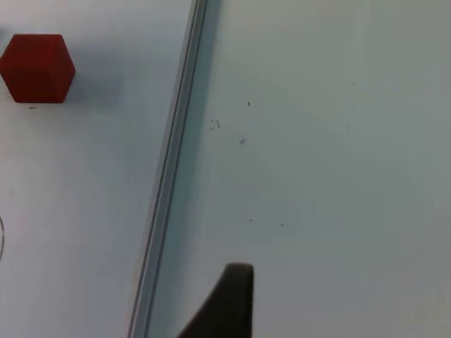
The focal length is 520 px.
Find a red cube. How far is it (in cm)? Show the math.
Location: (37, 69)
Endpoints: (37, 33), (37, 102)
Span in the image = 102 - 33 = 69 px
True span ≈ 6.8 cm
Distance = focal length · true span / span in the image = 520 · 6.8 / 69 = 51.2 cm
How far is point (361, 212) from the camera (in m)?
0.46
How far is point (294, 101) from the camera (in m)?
0.55
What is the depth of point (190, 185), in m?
0.48
